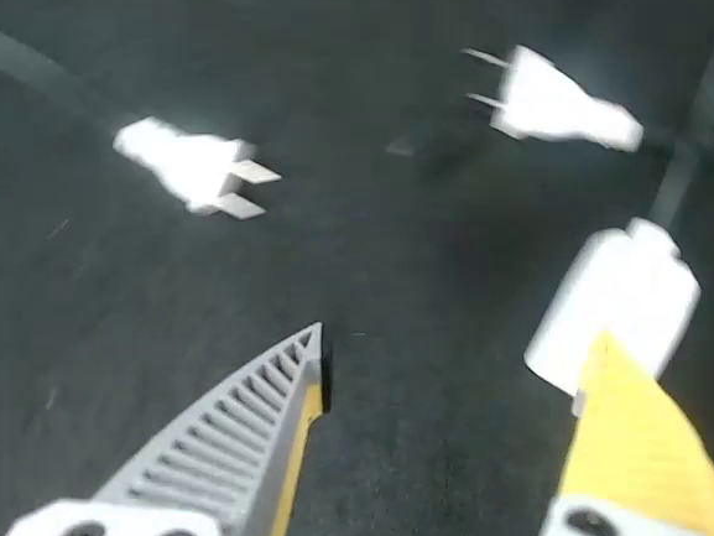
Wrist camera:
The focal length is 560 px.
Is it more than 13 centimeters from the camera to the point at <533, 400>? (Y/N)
Y
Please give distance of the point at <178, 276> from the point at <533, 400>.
12.8 centimeters
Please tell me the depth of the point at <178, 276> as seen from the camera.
19.7 centimeters
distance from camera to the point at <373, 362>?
19.2 centimeters
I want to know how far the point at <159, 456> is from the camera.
8.5 centimeters
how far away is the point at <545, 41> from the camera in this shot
18.2 centimeters
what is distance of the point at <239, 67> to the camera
19.2 centimeters
